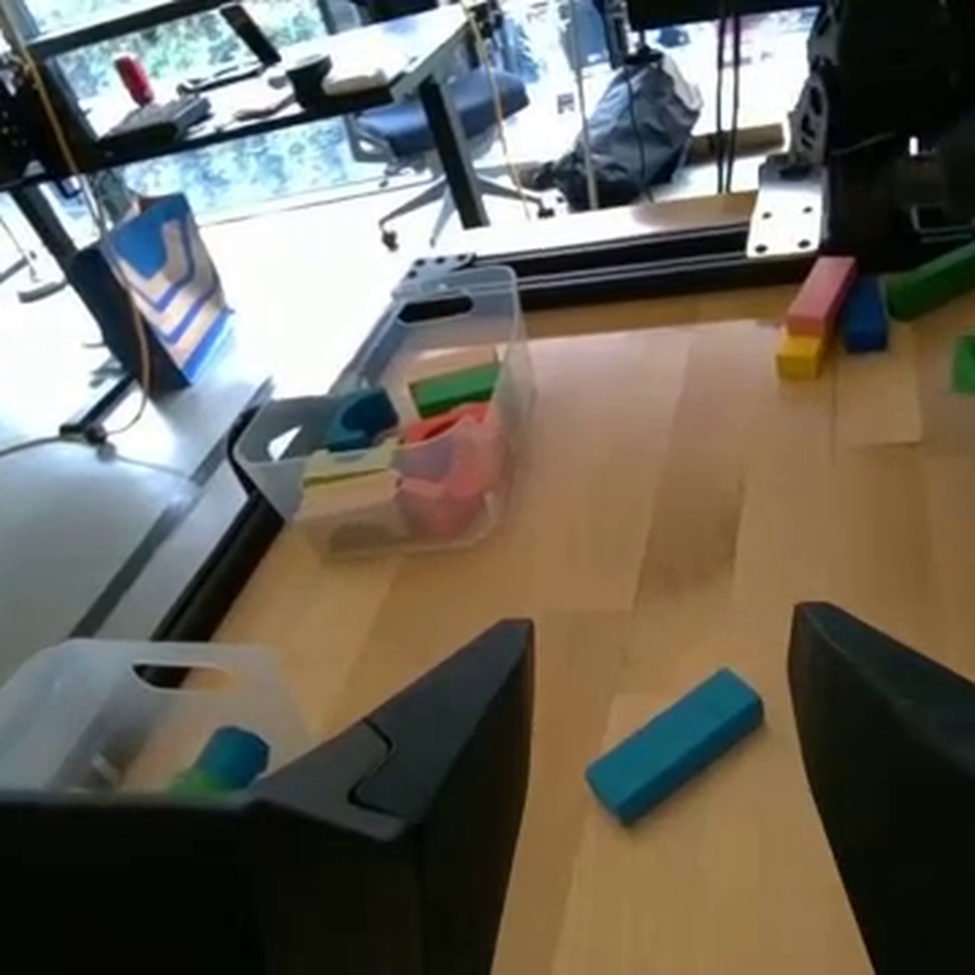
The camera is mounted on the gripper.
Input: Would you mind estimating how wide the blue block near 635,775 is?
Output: 26 mm
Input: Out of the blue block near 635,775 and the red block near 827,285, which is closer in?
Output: The blue block
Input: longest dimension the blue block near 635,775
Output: 75 mm
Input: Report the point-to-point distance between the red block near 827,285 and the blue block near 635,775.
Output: 357 mm
